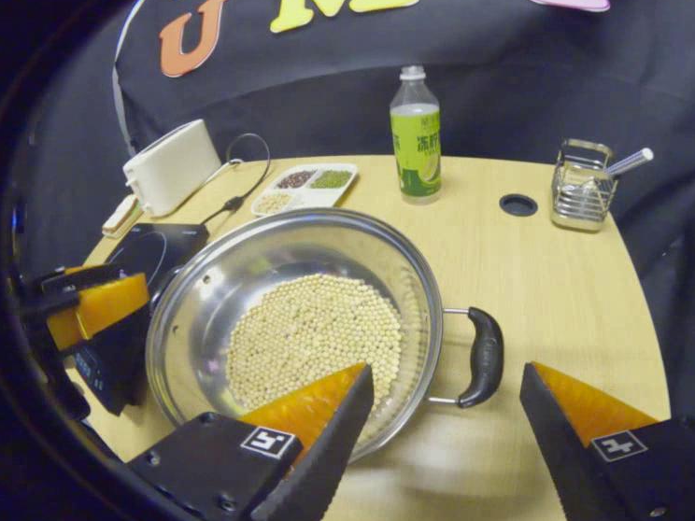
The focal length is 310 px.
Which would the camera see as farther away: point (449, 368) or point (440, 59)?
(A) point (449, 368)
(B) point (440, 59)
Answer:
(B)
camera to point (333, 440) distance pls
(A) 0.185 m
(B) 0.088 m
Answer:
(B)
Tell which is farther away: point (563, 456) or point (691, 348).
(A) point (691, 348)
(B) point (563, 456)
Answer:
(A)
